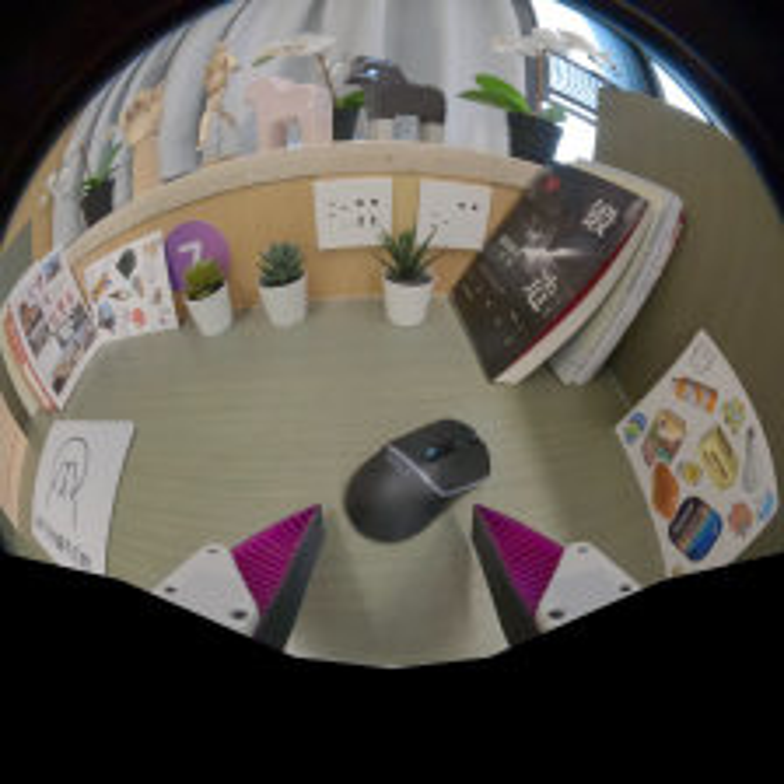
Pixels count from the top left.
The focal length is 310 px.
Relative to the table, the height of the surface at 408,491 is 3.6 cm.
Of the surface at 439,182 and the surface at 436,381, the surface at 439,182 is higher.
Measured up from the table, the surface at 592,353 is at 4.4 cm.
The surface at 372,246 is 7.5 cm above the table.
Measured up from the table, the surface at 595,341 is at 6.0 cm.
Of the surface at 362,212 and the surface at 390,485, the surface at 390,485 is lower.
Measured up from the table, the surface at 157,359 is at 0.0 cm.
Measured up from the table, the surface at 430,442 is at 3.5 cm.
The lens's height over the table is 20.5 cm.
